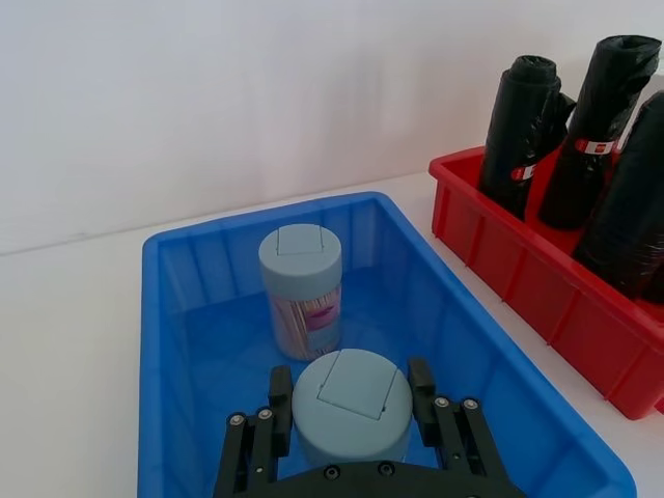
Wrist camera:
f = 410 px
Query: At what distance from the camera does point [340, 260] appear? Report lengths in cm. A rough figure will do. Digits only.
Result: 24
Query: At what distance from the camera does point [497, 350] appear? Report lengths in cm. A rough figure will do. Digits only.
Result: 20
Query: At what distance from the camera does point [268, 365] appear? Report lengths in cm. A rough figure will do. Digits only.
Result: 27
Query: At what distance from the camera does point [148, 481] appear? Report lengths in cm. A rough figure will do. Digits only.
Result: 15
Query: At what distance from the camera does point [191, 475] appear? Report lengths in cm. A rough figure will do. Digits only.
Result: 19
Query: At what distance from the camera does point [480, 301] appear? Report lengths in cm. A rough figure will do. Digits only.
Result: 33
